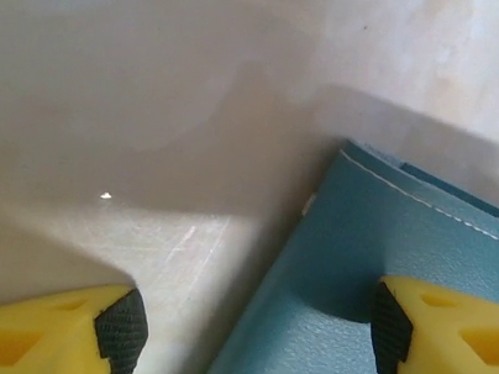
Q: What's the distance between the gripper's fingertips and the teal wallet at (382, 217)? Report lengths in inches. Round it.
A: 1
